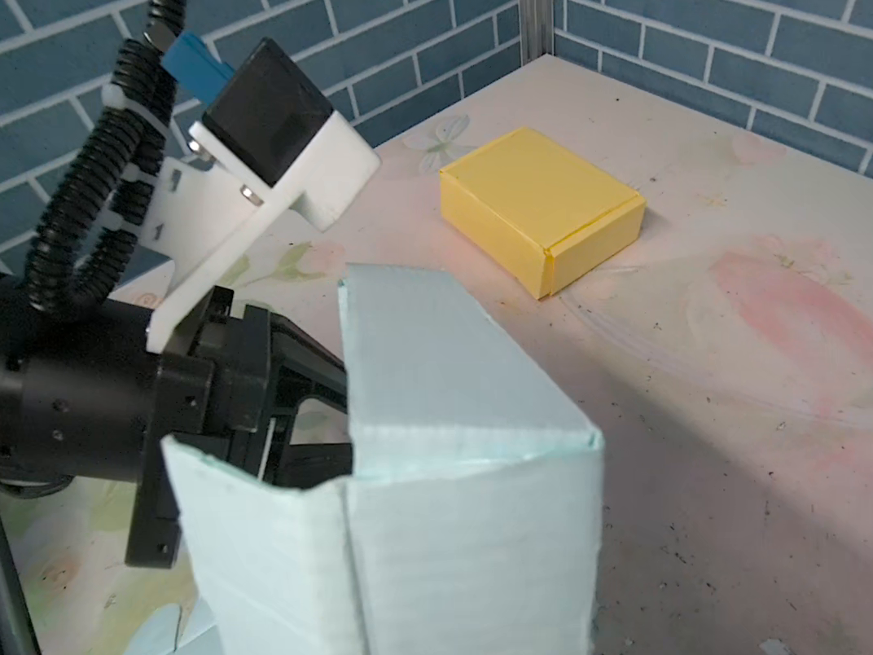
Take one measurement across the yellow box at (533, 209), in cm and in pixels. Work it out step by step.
Physical span: about 11.4 cm
Edge pixels: (493, 256), (579, 157)
Apparent span = sqrt((579 - 493)^2 + (256 - 157)^2) = 131 px
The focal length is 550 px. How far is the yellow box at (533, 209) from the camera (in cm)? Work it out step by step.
Depth = focal length * physical span / apparent span = 550 * 11.4 / 131 = 47.9 cm
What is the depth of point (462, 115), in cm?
64.5
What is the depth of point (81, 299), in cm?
16.3
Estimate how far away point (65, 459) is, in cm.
17.2
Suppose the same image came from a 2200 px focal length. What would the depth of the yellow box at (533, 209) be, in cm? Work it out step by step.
Depth = focal length * physical span / apparent span = 2200 * 11.4 / 131 = 191.5 cm
